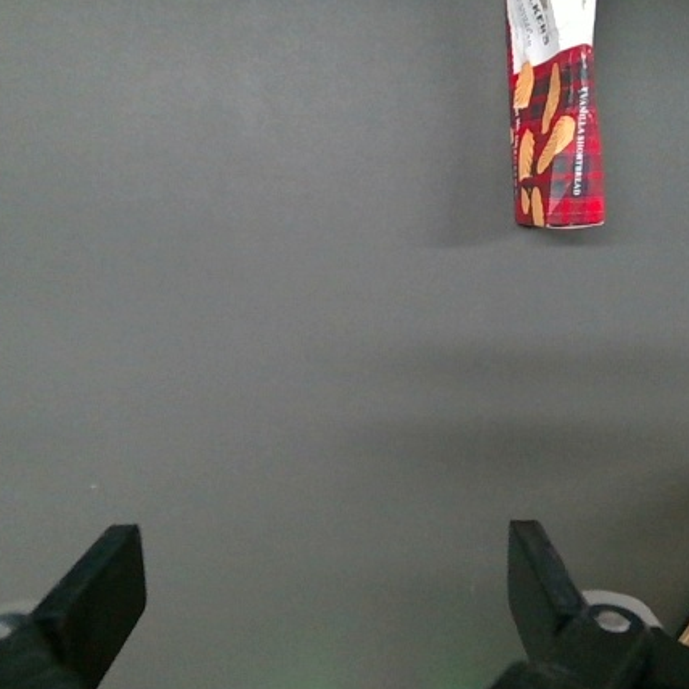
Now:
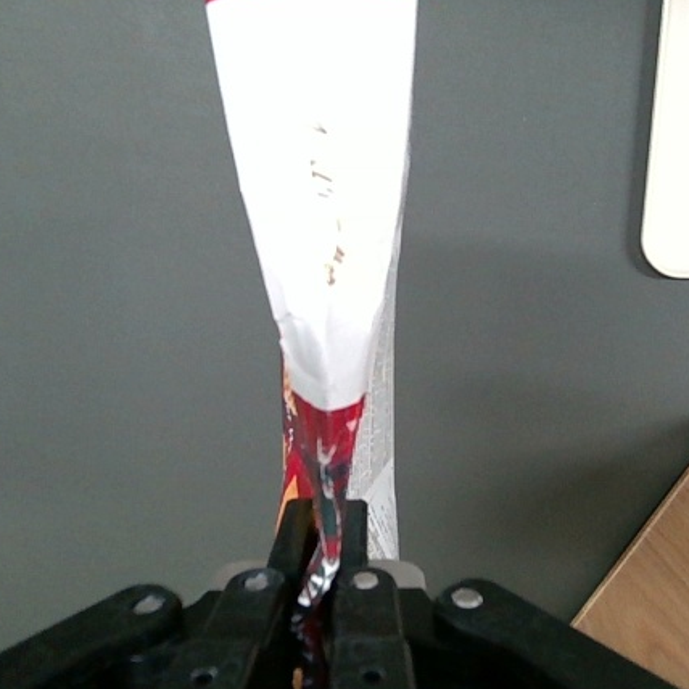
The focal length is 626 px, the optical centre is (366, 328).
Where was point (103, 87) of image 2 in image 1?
[209, 174]
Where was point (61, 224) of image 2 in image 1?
[177, 303]
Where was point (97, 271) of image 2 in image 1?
[213, 343]
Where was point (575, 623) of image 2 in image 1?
[685, 635]
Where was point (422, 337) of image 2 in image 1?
[523, 380]
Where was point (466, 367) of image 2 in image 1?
[566, 405]
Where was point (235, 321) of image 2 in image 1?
[346, 379]
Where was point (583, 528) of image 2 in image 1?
[686, 545]
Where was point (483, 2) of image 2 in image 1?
hidden
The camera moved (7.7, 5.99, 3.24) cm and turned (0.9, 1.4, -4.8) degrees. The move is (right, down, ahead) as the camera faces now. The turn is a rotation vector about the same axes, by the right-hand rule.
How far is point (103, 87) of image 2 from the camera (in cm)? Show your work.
In image 1: (209, 174)
Lens distortion: small
With the camera's turn undone = (209, 174) rotated by (-0.9, -1.4, 4.8) degrees = (206, 170)
Disparity in x = 206 − 103 = 103 px
Pixels from centre = 206 − 366 = -160 px
Depth = (focal length × move right − pixels from centre × move ahead) / disparity = (626 × 7.7 − (-160) × 3.24) / 103 = (4820.2 − (-518.4)) / 103 = 5338.6 / 103 = 51.8 cm
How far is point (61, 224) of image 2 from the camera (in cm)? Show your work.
In image 1: (177, 303)
Lens distortion: small
With the camera's turn undone = (177, 303) rotated by (-0.9, -1.4, 4.8) degrees = (163, 296)
Disparity in x = 163 − 61 = 102 px
Pixels from centre = 163 − 366 = -203 px
Depth = (focal length × move right − pixels from centre × move ahead) / disparity = (626 × 7.7 − (-203) × 3.24) / 102 = (4820.2 − (-657.72)) / 102 = 5477.92 / 102 = 53.7 cm
